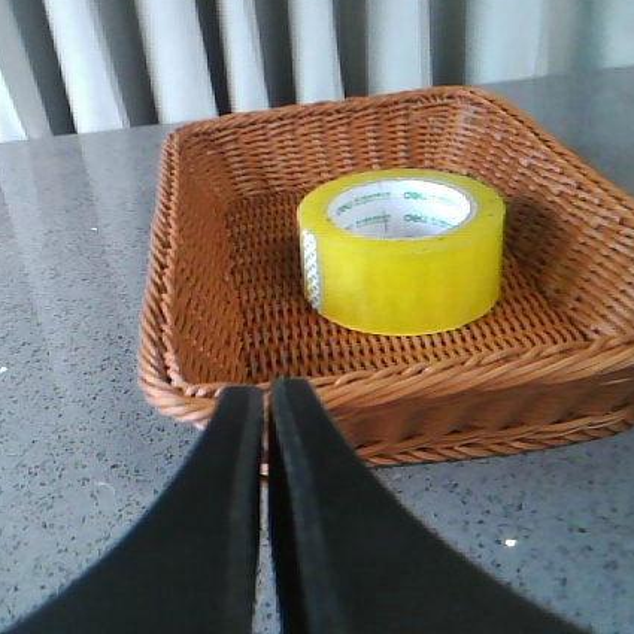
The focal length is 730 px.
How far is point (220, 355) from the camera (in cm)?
34.6
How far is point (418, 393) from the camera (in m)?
0.253
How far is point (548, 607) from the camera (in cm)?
24.7
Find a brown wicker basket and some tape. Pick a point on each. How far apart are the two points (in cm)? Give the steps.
Brown wicker basket: at (613, 305), depth ≈ 34.6 cm
Tape: at (402, 245), depth ≈ 35.6 cm
Difference across the image ≈ 10.1 cm
Depth difference = 35.6 − 34.6 = 1.0 cm
Distance = √(difference across the image² + depth difference²) = √(10.1² + 1.0²) = 10.1 cm
